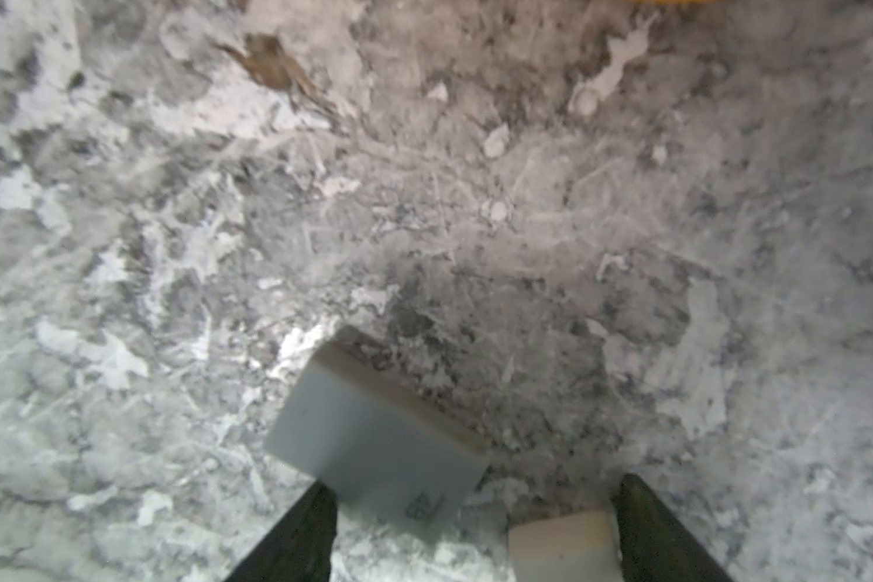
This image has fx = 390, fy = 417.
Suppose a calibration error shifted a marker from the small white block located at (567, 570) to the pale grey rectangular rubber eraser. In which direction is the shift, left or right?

left

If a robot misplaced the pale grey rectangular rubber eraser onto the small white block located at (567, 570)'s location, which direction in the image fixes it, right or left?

left

